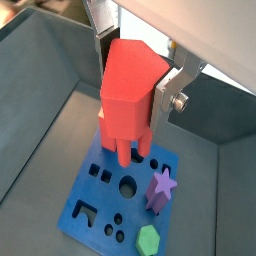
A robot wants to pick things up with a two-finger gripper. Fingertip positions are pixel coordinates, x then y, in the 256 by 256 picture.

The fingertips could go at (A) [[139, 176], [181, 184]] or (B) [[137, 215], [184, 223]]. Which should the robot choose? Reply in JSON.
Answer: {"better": "A", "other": "misses"}

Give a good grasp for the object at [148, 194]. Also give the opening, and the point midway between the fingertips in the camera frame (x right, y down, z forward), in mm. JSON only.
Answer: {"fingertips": [[148, 174], [173, 204]], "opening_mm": 63, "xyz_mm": [69, 90, 308]}

